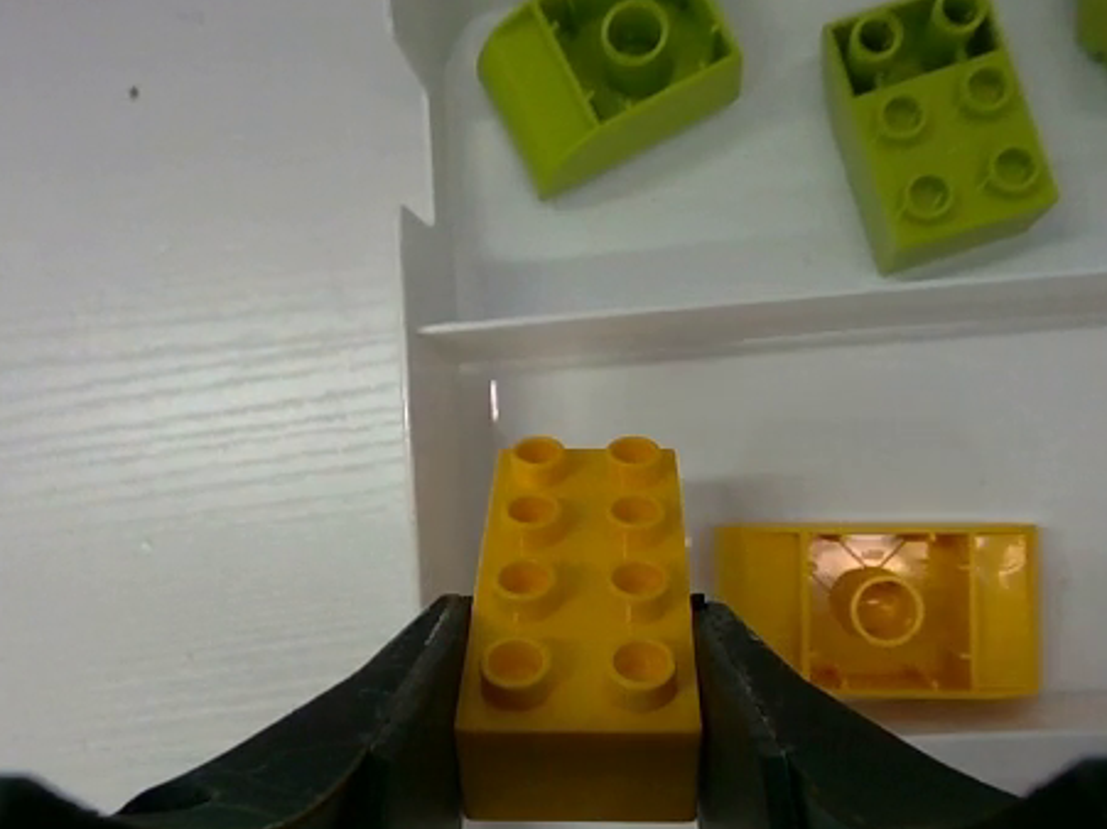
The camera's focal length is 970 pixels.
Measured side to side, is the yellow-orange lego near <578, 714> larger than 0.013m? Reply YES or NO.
YES
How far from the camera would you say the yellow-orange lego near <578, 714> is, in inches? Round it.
The yellow-orange lego near <578, 714> has a depth from the camera of 5in.
